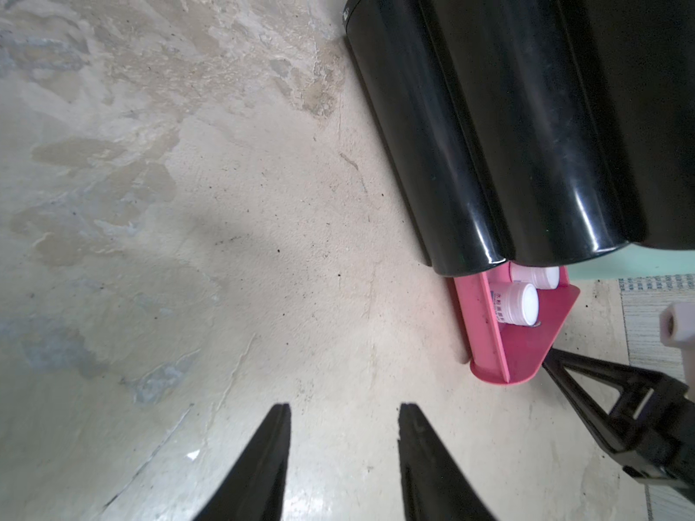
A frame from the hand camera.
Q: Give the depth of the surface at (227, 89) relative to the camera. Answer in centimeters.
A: 16.1 cm.
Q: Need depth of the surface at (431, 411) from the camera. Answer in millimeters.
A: 218 mm from the camera.
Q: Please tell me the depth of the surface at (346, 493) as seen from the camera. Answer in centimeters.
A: 16.9 cm.
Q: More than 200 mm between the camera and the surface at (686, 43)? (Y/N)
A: N
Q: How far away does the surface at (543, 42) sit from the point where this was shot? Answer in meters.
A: Somewhere near 0.139 m.
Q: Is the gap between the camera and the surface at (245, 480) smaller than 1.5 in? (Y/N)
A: N
